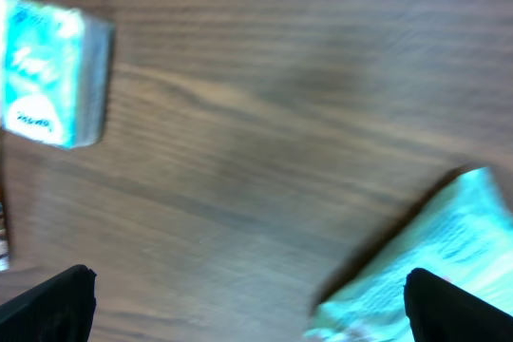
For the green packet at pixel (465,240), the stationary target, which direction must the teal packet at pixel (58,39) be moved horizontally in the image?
right
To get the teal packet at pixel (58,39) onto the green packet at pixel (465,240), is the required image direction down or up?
down
